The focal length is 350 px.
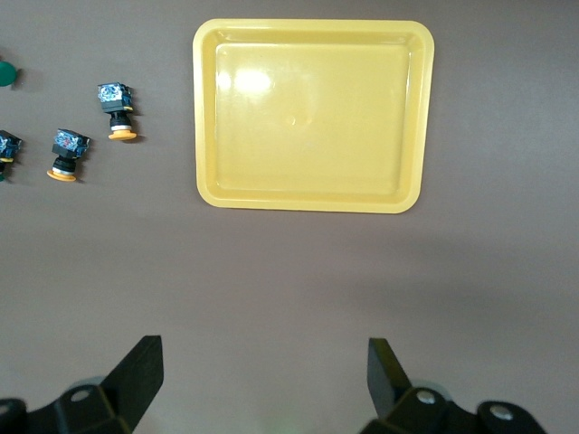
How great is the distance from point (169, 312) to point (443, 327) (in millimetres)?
468

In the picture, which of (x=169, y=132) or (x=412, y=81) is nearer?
(x=412, y=81)

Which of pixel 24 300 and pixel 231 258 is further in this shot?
pixel 24 300

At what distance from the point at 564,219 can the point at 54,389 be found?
36.72 inches

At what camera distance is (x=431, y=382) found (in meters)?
0.604

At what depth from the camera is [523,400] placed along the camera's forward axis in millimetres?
601

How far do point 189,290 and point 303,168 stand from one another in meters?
0.283

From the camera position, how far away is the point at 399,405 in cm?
10.3

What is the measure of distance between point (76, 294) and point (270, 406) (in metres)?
0.401

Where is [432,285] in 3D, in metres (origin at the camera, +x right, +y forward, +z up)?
(0.230, 0.568, -0.109)

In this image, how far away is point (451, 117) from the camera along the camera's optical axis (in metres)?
0.514

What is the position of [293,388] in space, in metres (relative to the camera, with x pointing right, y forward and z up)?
(0.003, 0.623, -0.304)

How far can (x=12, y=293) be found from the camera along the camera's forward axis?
619 millimetres

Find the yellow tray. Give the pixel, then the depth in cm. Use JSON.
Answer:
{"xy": [312, 113], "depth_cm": 52.5}

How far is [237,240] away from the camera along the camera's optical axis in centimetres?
57.4

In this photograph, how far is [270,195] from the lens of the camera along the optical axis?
546mm

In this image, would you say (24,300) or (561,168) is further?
(24,300)

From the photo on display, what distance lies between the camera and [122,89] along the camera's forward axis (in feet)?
1.687
